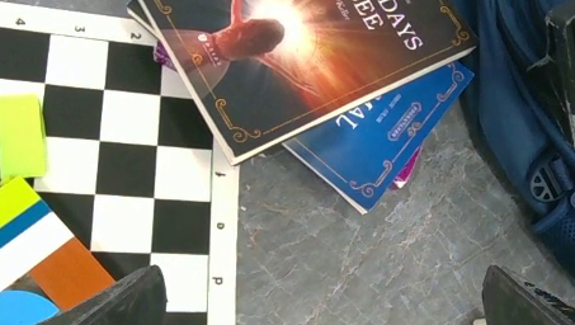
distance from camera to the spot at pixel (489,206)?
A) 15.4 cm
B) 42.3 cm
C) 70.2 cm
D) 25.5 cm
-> B
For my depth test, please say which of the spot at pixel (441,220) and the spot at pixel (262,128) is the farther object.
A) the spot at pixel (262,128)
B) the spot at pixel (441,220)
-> B
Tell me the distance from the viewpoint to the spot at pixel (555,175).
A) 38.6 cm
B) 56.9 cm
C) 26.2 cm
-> A
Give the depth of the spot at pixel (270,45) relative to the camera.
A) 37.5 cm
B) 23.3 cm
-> A
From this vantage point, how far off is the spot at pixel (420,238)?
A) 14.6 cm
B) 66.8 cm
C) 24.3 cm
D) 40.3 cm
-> D
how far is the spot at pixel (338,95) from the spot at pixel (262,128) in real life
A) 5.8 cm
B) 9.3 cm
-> A
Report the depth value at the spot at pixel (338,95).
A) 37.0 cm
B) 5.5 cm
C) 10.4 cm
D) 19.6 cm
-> A
